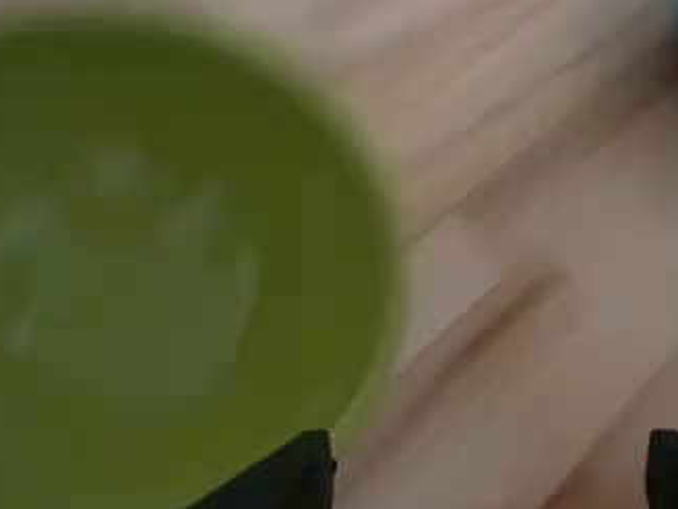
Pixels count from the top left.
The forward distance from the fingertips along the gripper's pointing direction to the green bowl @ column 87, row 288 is 16.9 centimeters.
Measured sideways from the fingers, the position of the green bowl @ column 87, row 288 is 15.6 centimeters left.
